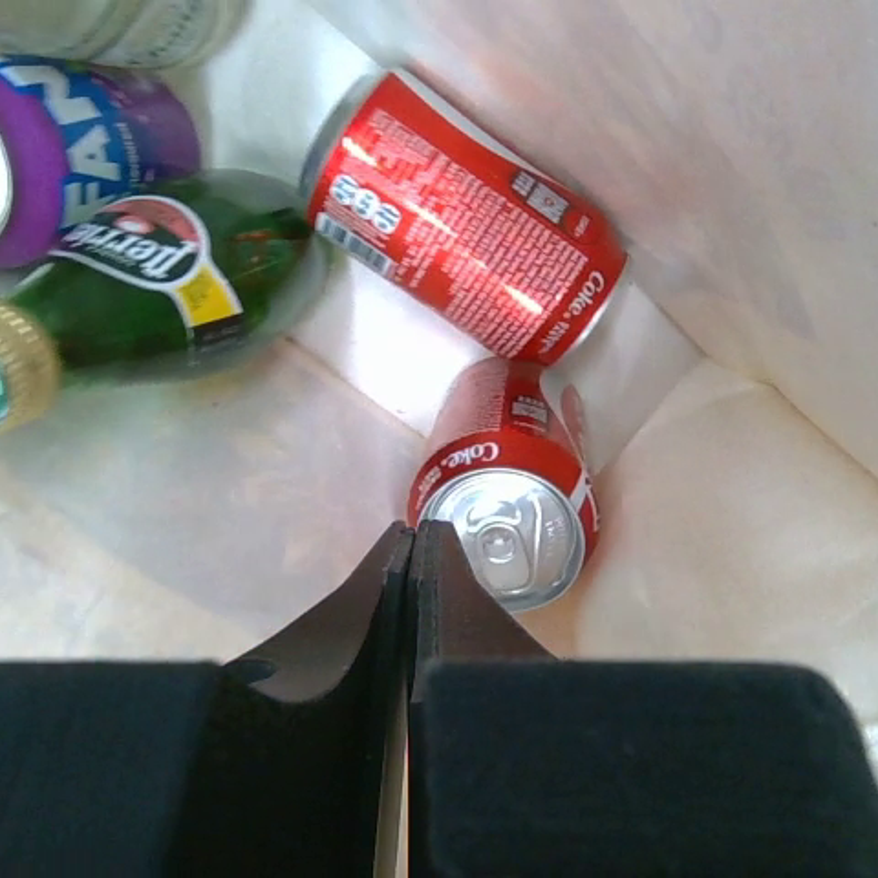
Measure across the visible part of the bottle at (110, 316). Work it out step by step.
Actual span ~ 4.5 cm
Edge pixels: (73, 228), (138, 379)
Apparent span = sqrt((138 - 73)**2 + (379 - 228)**2) = 164 px
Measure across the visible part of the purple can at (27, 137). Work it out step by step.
Actual span ~ 6.2 cm
Edge pixels: (8, 266), (39, 59)
Apparent span = sqrt((39 - 8)**2 + (266 - 59)**2) = 209 px
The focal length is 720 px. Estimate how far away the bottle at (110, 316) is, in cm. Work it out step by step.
Distance = focal length * actual span / apparent span = 720 * 4.5 / 164 = 19.8 cm
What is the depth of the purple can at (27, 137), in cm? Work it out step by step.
Distance = focal length * actual span / apparent span = 720 * 6.2 / 209 = 21.4 cm
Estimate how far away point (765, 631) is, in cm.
15.5
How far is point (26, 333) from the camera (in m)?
0.15
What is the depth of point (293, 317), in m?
0.27
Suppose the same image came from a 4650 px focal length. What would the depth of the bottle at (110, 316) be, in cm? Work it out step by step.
Distance = focal length * actual span / apparent span = 4650 * 4.5 / 164 = 127.6 cm
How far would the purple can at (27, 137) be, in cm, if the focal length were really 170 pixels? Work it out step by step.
Distance = focal length * actual span / apparent span = 170 * 6.2 / 209 = 5.0 cm
